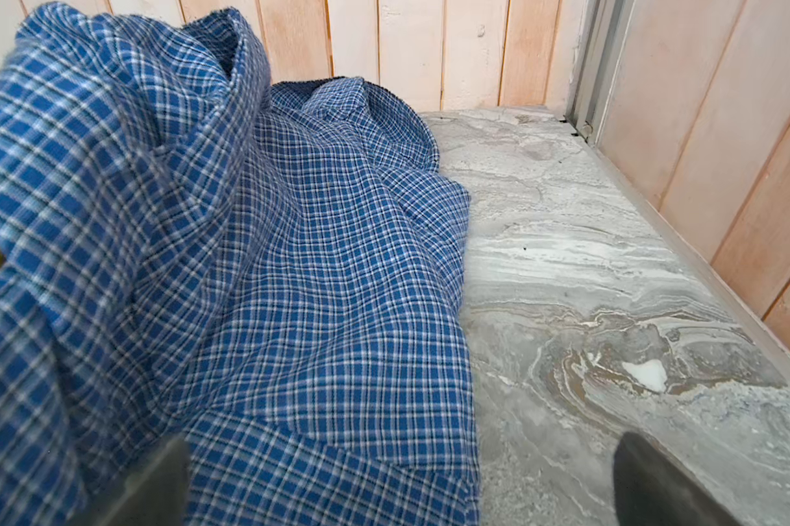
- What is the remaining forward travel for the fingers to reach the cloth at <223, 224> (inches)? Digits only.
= 3.6
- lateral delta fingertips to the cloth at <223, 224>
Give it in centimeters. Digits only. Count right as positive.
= -6.8
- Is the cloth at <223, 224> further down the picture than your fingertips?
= no
